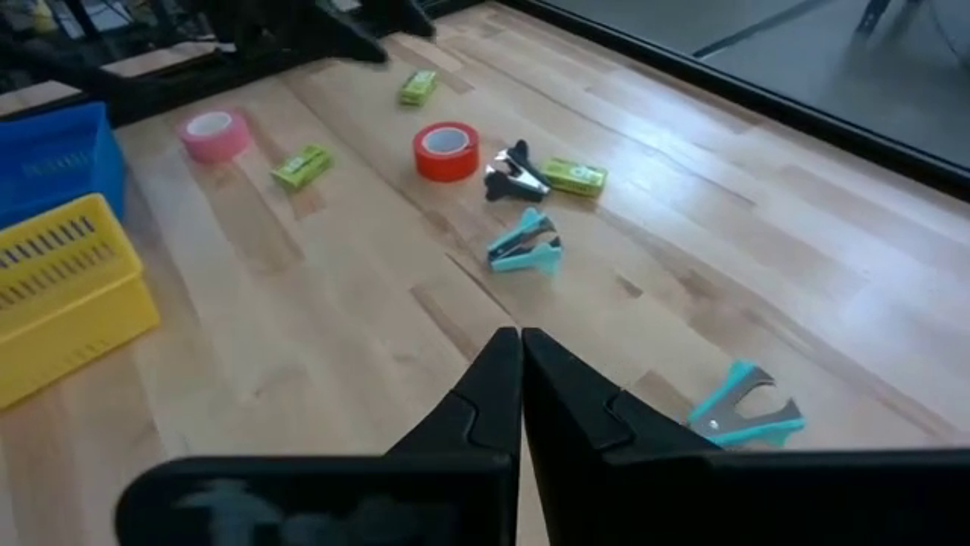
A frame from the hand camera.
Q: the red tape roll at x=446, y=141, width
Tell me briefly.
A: The red tape roll at x=446, y=141 has a width of 2.3in.
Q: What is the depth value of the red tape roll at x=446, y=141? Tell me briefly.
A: From the viewpoint of this photo, the red tape roll at x=446, y=141 is 18.3in away.
